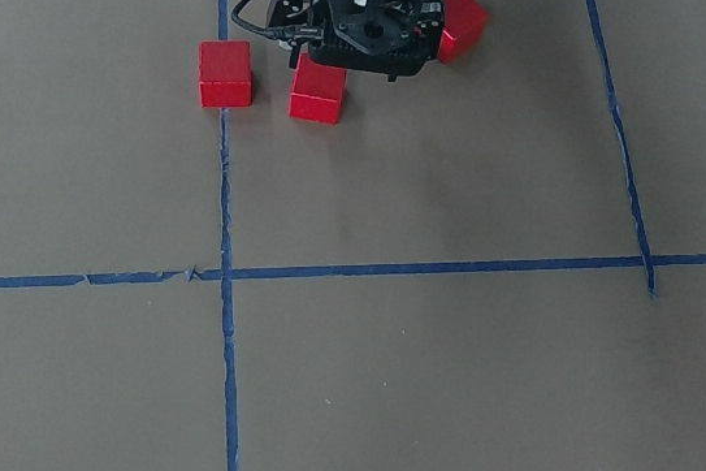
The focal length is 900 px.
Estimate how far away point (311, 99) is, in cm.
87.1
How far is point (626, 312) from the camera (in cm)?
84.0
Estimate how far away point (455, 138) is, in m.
0.902
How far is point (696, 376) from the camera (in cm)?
81.3
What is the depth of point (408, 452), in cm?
77.7
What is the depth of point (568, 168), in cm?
89.0
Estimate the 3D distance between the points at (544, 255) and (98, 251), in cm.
42.1
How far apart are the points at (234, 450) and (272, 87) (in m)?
0.356
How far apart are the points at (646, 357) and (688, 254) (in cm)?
11.5
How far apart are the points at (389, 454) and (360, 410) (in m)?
0.044
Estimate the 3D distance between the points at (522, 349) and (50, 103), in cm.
51.1
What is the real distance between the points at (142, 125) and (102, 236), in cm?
11.9
